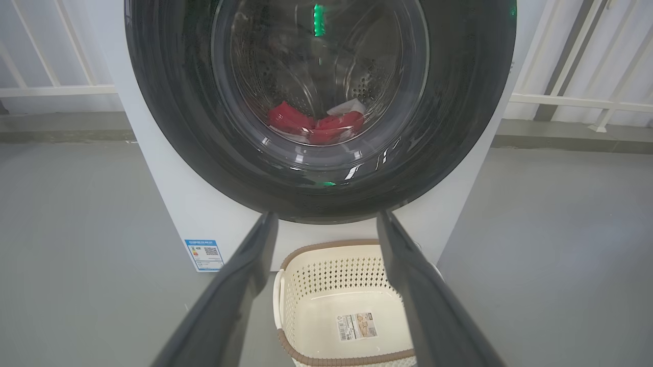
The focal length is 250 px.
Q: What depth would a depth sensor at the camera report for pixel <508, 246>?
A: The camera depth at pixel <508, 246> is 70.5 centimetres.
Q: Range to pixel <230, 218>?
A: The camera depth at pixel <230, 218> is 51.0 centimetres.
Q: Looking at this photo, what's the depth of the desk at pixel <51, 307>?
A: I don't see a desk.
